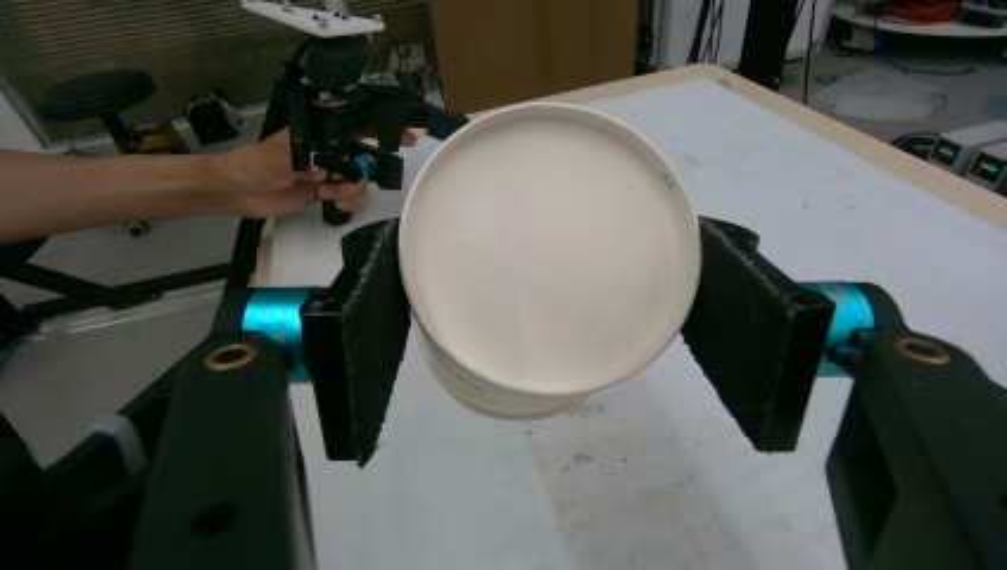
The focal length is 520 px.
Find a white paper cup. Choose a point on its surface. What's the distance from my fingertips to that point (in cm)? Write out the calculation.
Where the fingertips would meet: at (543, 314), depth ~ 11.2 cm
White paper cup: at (549, 229), depth ~ 9.7 cm
Ahead = object depth - fingertip depth = 9.7 - 11.2 = -1.5 cm
Right of the fingertips ~ 0.0 cm
Down from the fingertips ~ -1.7 cm
Distance = sqrt(ahead**2 + right**2 + down**2) = sqrt((-1.5)**2 + 0.0**2 + (-1.7)**2) = 2.3 cm
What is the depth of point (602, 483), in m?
0.247
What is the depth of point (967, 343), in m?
0.285
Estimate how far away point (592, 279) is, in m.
0.095
